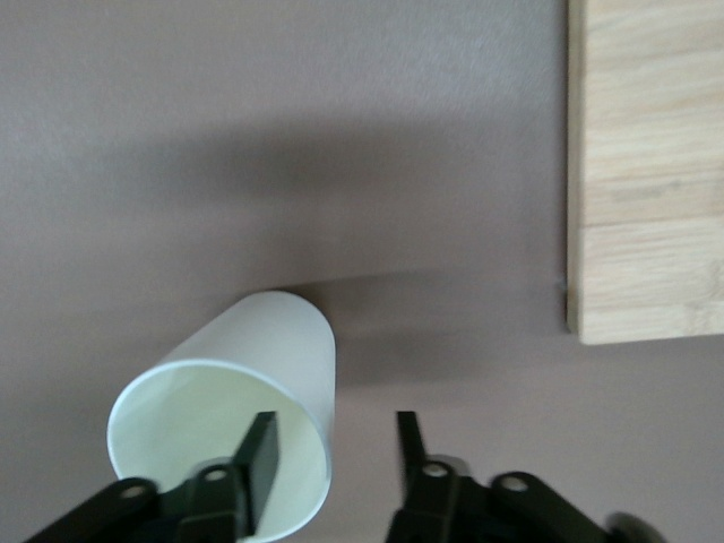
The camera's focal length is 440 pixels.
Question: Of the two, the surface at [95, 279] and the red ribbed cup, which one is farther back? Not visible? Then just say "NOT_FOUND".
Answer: NOT_FOUND

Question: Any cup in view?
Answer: yes

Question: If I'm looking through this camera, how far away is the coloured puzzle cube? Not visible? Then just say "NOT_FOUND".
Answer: NOT_FOUND

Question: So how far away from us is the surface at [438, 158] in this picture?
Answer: about 18.2 cm

